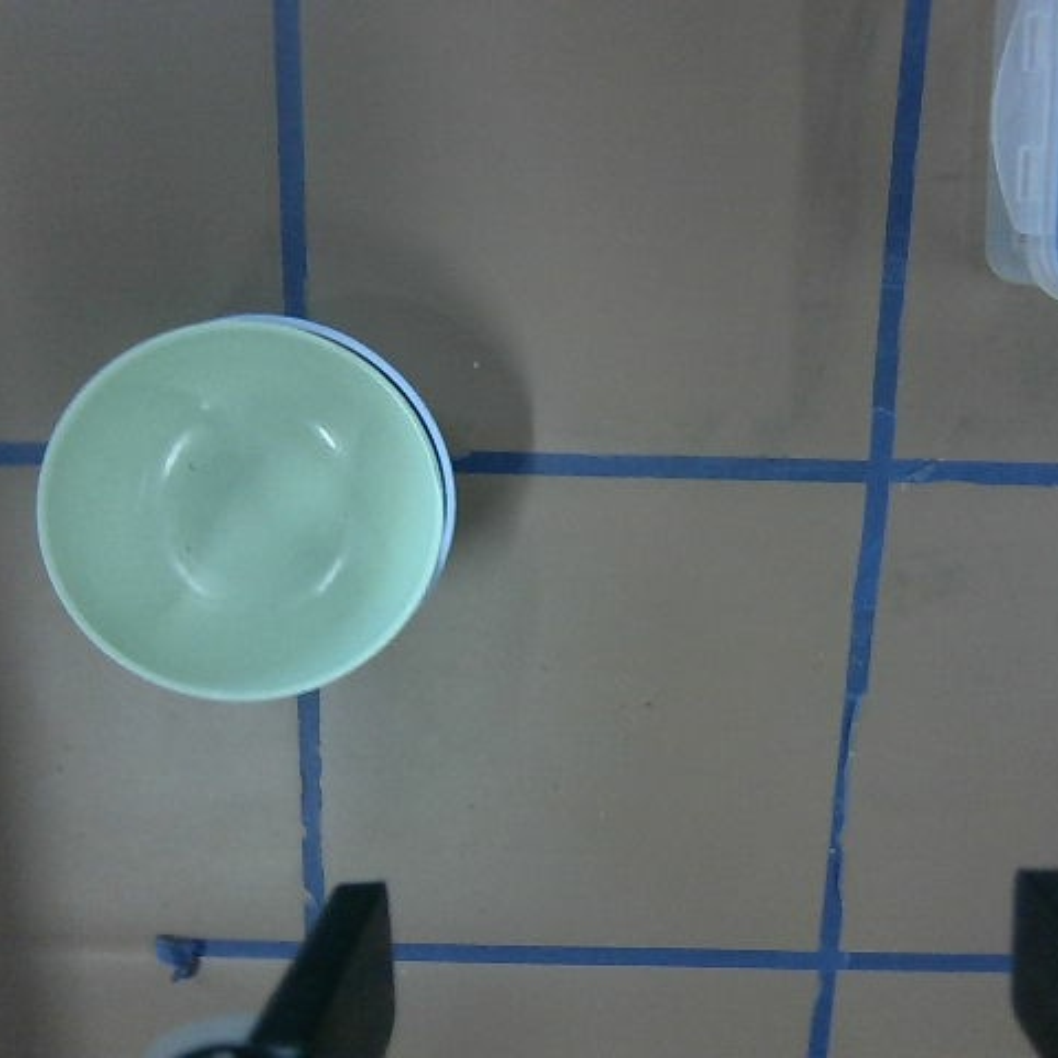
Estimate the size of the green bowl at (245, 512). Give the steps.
Real span ~ 14.2 cm
Opposite edges: (101, 648), (379, 371)
Span in the image = sqrt((379 - 101)**2 + (648 - 371)**2) = 392 px
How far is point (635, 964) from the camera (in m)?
0.494
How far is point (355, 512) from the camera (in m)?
0.428
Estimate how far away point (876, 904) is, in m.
0.487
